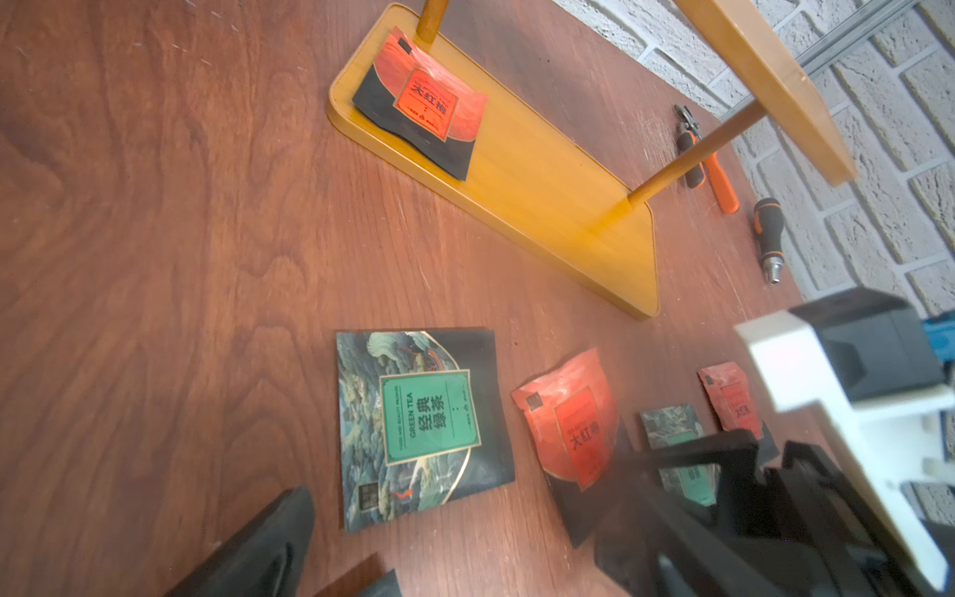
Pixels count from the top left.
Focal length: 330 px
up/down move to align with the shelf bag at (420, 103) (tool frame):
101 mm up
fingertip distance (the green bag at (429, 429)):
73 mm
range to the shelf bag at (420, 103):
224 mm
the shelf bag at (420, 103) L/R:
left
